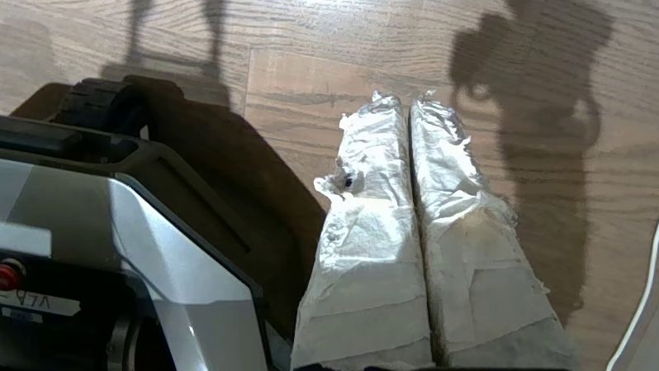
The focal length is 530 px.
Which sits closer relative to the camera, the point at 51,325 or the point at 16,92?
the point at 51,325

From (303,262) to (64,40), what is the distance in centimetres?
42.5

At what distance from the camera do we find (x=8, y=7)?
67.5 centimetres

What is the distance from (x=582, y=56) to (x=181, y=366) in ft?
1.812

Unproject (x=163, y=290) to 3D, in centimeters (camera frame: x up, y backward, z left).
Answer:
(-9.5, -50.1, 15.1)

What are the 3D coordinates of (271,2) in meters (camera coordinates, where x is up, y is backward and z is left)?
(0.217, -0.624, 0.069)

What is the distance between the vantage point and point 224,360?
540 mm

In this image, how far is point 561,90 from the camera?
621mm

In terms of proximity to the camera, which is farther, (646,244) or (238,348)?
(646,244)

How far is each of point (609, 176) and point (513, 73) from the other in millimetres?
192

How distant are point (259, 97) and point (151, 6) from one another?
0.557 ft

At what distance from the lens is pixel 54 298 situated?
0.538 meters

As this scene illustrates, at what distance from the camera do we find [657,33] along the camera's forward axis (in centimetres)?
57.5

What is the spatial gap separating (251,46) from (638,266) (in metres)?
0.601

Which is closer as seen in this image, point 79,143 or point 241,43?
point 79,143

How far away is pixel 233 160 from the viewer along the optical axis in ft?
2.385

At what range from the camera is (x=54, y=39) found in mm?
684

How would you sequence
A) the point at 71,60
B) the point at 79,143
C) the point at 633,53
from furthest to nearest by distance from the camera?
the point at 71,60
the point at 633,53
the point at 79,143

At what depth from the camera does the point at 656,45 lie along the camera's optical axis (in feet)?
1.909

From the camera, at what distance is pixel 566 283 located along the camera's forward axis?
0.751 meters

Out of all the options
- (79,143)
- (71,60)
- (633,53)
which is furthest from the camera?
(71,60)

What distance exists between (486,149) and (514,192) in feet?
0.235

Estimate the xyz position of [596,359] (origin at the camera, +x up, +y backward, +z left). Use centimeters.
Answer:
(-26.7, -81.2, -41.0)
